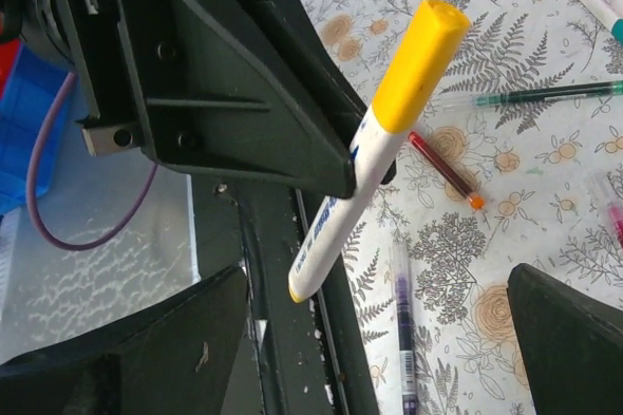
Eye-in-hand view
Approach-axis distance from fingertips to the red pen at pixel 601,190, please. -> Approx. 0.132 m.
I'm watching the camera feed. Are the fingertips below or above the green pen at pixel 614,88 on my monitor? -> Below.
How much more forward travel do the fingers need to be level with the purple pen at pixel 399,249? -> Approx. 0.130 m.
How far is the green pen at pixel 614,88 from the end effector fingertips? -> Approx. 0.273 m.
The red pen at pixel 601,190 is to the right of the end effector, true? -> Yes.
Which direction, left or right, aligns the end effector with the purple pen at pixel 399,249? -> Right.
